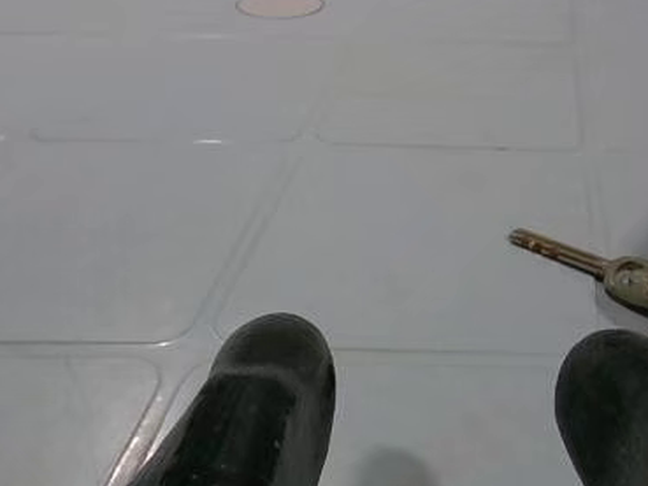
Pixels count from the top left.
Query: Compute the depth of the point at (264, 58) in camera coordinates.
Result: approx. 13.4in
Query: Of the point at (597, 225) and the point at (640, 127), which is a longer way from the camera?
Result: the point at (640, 127)
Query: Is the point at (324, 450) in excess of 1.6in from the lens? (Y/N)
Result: Y
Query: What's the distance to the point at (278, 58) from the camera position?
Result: approx. 13.4in
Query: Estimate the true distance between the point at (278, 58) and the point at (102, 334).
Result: approx. 7.5in
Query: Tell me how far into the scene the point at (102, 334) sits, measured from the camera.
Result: approx. 7.4in
